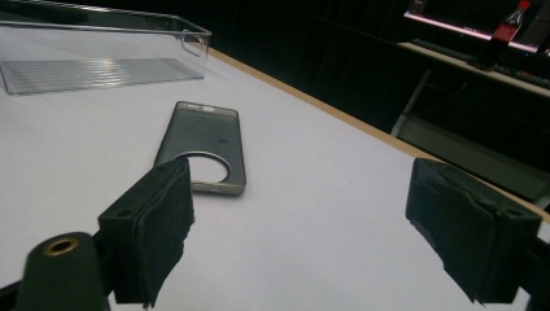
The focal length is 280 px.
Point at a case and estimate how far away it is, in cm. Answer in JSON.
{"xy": [201, 148], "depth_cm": 29.3}
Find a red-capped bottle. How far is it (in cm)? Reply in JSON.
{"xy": [509, 25], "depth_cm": 102.2}
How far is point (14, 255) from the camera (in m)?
0.160
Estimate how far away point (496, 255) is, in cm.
6.5
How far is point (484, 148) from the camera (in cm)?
150.4
